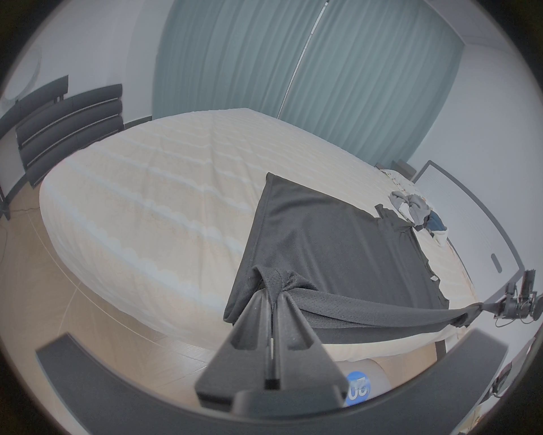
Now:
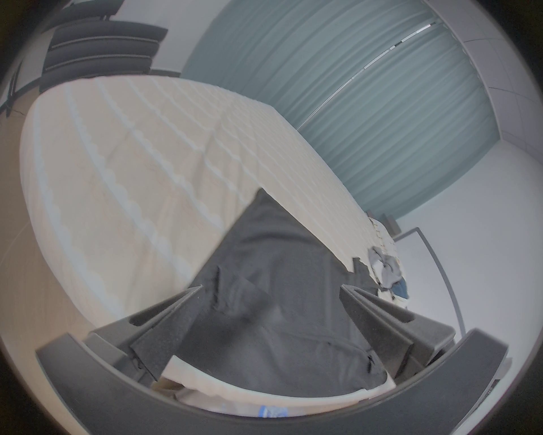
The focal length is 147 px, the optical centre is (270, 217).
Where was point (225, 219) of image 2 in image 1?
[251, 203]
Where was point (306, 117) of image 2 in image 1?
[280, 102]
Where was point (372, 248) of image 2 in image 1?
[392, 194]
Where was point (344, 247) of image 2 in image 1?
[363, 199]
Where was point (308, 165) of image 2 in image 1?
[301, 143]
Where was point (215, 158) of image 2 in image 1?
[222, 164]
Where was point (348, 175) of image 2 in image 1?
[343, 138]
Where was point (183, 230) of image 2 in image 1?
[223, 219]
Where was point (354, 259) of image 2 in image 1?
[376, 207]
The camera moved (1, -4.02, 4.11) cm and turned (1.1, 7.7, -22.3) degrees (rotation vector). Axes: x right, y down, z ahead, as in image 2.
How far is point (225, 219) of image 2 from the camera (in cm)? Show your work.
Same point in image 1: (251, 203)
Lens distortion: small
Corrected for the turn = (251, 203) rotated by (-1.1, -7.7, 22.3) degrees = (237, 195)
Parallax in y = 195 − 219 = -24 px
Pixels from centre = 195 − 217 = -22 px
Depth = (focal length × move down − pixels from centre × move ahead) ÷ parallax = (147 × (-4.02) − (-22) × 4.11) ÷ (-24) = (-590.94 − (-90.42)) ÷ (-24) = -500.52 ÷ (-24) = 20.9 cm
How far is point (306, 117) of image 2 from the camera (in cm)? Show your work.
Same point in image 1: (280, 102)
Lens distortion: too large to triangulate
Estimated depth ≈ 126.2 cm
